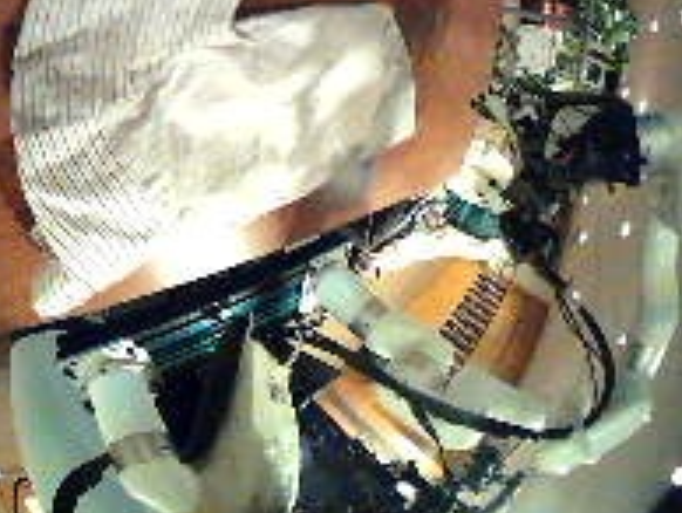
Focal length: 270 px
Prompt: What's the difference between how far the surface at (479,332) is and how far the surface at (370,332) is from the camera?
(a) 4685 mm
(b) 21561 mm
(c) 2184 mm
(d) 10050 mm
Response: a

Prompt: how far away is the surface at (451,22) from the camera in this shot
(a) 500 mm
(b) 348 mm
Response: b

Prompt: Are the camera and the surface at (124,282) separated by more than 500 mm?
(a) No
(b) Yes
Response: a

Prompt: Between the surface at (451,22) and the surface at (370,332), how far is it?
(a) 594 mm
(b) 311 mm
Response: a

